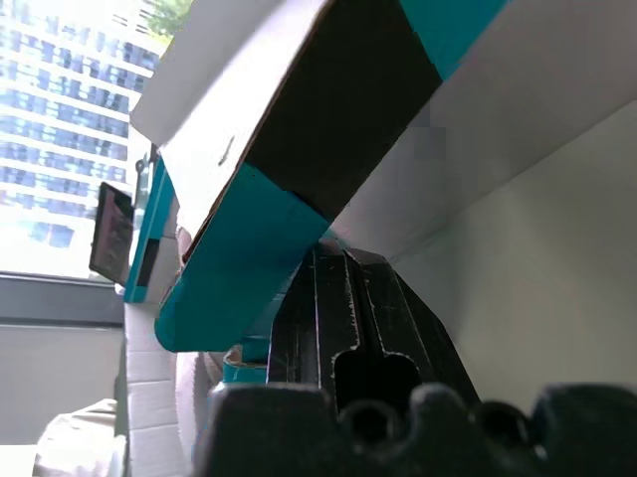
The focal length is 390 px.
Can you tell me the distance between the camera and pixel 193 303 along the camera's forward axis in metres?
0.09

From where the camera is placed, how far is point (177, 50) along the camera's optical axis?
0.24 m

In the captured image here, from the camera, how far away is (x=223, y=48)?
233 millimetres

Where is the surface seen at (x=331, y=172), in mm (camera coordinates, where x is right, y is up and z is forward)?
(4, 12, 74)

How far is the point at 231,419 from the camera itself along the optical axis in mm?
45

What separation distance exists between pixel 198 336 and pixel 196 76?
195 mm

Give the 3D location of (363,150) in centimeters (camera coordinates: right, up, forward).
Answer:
(0.9, 1.6, 7.2)

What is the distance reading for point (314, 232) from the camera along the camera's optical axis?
8.2cm

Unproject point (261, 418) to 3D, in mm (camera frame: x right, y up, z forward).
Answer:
(-6, -21, 46)

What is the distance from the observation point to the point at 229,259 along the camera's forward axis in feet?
0.28

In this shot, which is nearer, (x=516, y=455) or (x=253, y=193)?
(x=516, y=455)

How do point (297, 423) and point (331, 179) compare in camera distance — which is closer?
point (297, 423)

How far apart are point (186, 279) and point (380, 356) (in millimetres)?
47

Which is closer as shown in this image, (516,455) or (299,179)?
(516,455)

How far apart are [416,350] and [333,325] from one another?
0.01m

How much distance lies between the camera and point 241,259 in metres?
0.09

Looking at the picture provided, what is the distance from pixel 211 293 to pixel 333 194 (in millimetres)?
38

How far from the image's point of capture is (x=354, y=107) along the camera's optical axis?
0.07m

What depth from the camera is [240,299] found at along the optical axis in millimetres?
95
